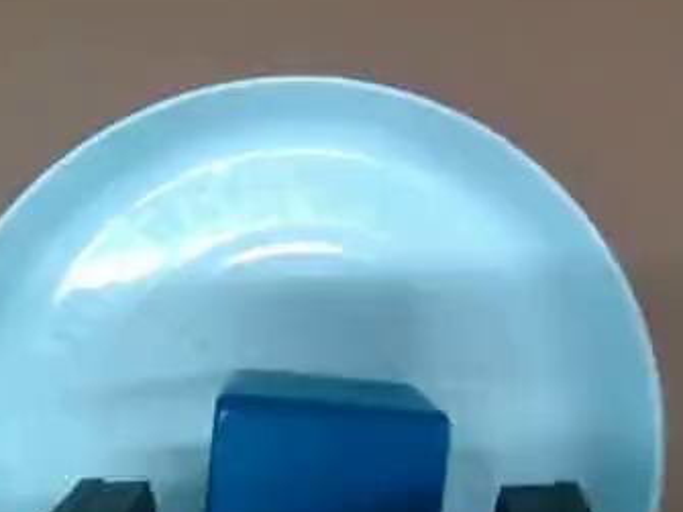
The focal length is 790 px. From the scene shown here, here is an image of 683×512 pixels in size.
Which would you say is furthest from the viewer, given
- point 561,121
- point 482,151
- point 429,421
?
point 561,121

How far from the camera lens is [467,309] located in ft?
0.722

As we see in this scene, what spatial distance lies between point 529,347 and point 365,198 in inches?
2.45

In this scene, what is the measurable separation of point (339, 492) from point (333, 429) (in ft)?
0.044

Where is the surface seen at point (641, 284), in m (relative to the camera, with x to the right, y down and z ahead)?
(0.089, 0.009, 0.229)

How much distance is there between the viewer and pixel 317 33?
0.223 metres

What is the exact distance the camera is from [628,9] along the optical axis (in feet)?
0.762

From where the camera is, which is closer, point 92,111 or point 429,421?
point 429,421

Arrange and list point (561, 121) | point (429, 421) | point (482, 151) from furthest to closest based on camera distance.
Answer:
point (561, 121) → point (482, 151) → point (429, 421)

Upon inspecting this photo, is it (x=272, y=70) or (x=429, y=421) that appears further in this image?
(x=272, y=70)

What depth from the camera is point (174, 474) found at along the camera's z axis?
0.693 feet

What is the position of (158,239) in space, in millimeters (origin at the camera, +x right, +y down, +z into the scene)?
(-49, -4, 213)

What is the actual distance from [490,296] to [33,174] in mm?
129

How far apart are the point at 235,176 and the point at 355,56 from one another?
0.049 metres

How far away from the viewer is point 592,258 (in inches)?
8.32

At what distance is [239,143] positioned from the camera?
0.213m

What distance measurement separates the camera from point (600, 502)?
21.5 centimetres

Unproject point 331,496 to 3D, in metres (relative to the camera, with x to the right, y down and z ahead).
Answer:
(-0.002, 0.050, 0.166)

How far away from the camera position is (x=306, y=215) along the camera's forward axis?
217 millimetres

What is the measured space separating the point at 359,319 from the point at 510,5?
0.335 feet

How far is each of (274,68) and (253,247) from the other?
5.1cm

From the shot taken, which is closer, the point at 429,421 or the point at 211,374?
the point at 429,421

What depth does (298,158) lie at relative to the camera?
21.6 centimetres
